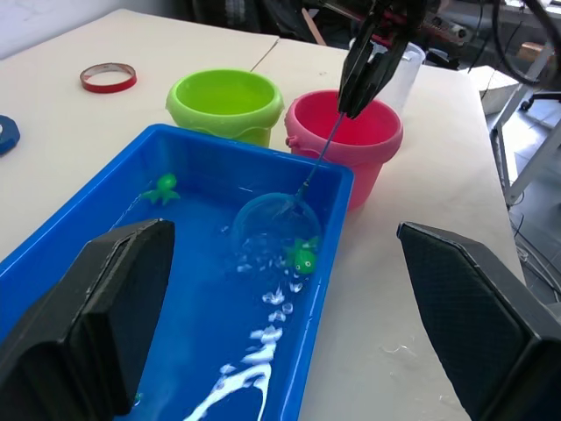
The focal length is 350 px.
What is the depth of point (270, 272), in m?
0.282
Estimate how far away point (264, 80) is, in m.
0.373
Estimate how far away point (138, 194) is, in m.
0.317
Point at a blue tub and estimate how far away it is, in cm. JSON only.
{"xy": [213, 353], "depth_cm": 23.5}
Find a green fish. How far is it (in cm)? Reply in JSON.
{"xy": [301, 254], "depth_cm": 28.5}
